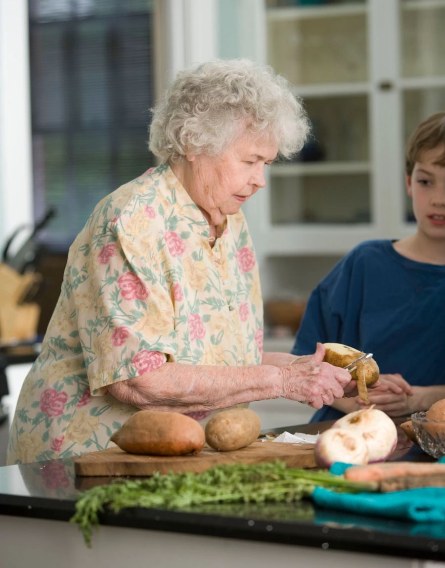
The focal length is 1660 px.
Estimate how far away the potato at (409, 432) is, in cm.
265.0
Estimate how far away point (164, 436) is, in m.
2.44
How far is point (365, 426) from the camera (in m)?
2.43
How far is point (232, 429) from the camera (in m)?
2.49
